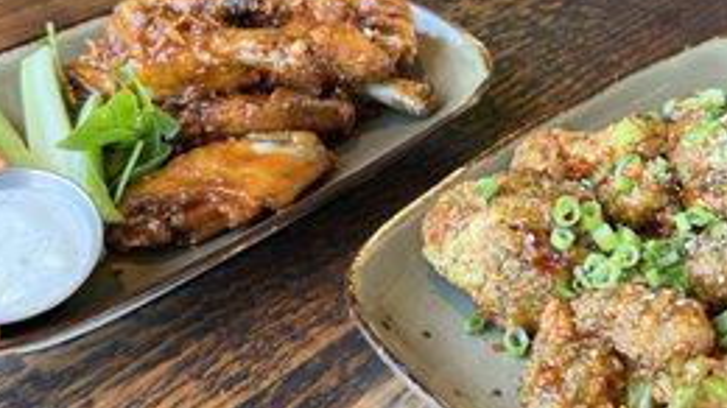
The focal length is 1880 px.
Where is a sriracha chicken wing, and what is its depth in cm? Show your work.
Position in the image: (219, 188)
Edge pixels: (110, 230), (328, 152)
Apparent size = √((328 - 110)² + (230 - 152)²) = 232 px
Actual size ≈ 7.9 cm
Depth = focal length · actual size / apparent size = 1880 · 7.9 / 232 = 64.0 cm
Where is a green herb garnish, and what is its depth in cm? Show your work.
Position in the image: (124, 132)
Edge pixels: (113, 197), (135, 76)
Apparent size = √((135 - 113)² + (197 - 76)²) = 123 px
Actual size ≈ 4.2 cm
Depth = focal length · actual size / apparent size = 1880 · 4.2 / 123 = 64.2 cm
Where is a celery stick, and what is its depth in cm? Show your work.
Position in the image: (57, 129)
Edge pixels: (23, 60), (104, 219)
Apparent size = √((104 - 23)² + (219 - 60)²) = 178 px
Actual size ≈ 6.4 cm
Depth = focal length · actual size / apparent size = 1880 · 6.4 / 178 = 67.6 cm
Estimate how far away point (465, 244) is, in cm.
60.2
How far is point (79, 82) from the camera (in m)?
0.697
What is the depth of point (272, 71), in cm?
69.4
